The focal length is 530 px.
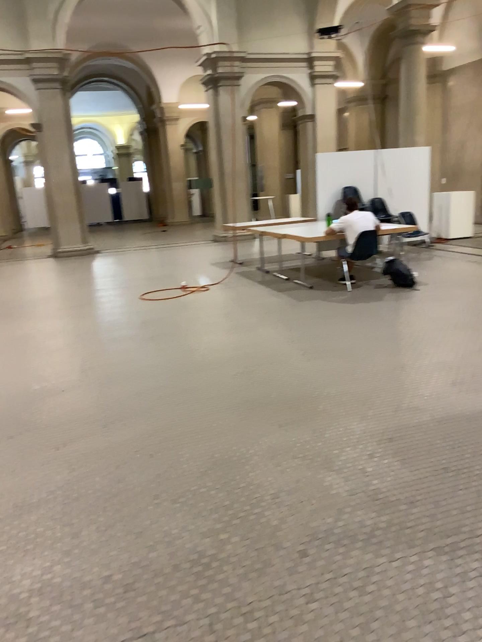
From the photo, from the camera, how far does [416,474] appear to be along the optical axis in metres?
2.74

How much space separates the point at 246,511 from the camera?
2.52 m

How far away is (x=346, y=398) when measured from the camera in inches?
147

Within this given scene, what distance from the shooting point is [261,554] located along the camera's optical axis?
223 centimetres

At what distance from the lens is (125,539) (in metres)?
2.39

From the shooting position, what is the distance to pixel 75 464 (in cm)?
309

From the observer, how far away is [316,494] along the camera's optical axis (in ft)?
8.61

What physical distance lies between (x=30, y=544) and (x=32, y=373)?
2.45m

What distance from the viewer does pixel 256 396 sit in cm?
387

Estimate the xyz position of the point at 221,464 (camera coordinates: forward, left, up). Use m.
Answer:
(2.97, 0.11, -0.84)

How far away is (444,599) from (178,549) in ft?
3.51

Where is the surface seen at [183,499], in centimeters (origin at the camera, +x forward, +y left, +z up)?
(266, 28, -92)

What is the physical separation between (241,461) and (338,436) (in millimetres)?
634

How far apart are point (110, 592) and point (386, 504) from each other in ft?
4.20

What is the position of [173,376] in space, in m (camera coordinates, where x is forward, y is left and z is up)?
(4.37, 0.55, -0.51)

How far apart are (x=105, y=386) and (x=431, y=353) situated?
2689 mm

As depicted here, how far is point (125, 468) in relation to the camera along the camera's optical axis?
3.00 meters

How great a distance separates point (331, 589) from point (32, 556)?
1282 mm
